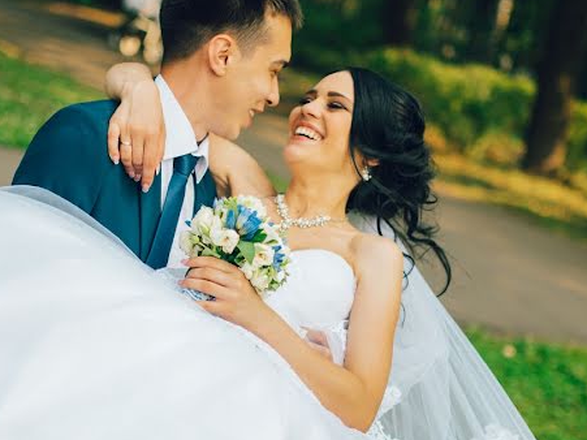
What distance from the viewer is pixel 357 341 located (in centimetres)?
323

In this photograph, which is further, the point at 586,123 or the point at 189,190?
the point at 586,123

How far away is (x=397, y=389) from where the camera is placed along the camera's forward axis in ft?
11.2

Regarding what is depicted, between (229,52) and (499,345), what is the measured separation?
5.65m

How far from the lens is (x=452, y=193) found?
51.9 ft

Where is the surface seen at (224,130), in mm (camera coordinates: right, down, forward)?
(-255, -327, 3566)

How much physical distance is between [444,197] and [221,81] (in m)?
12.1

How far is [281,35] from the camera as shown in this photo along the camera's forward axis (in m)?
3.55

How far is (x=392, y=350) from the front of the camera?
334 cm

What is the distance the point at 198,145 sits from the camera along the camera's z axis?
3548mm

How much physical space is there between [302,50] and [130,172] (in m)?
27.0

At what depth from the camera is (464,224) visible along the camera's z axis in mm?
13478

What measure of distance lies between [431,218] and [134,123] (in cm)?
1001

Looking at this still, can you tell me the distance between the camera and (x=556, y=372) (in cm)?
820

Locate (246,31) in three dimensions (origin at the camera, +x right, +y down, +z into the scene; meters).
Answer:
(-0.17, -0.66, 3.44)

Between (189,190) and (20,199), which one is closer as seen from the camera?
(20,199)

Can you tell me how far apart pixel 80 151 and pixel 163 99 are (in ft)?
1.61

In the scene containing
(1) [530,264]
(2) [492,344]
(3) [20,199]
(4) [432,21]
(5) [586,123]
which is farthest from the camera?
(4) [432,21]

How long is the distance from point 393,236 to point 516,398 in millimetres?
3678

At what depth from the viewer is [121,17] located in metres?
27.2

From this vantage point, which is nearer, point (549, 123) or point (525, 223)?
point (525, 223)

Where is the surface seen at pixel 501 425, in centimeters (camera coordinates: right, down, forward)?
(78, 77, 364)

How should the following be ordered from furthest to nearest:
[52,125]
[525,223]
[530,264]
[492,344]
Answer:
[525,223] → [530,264] → [492,344] → [52,125]
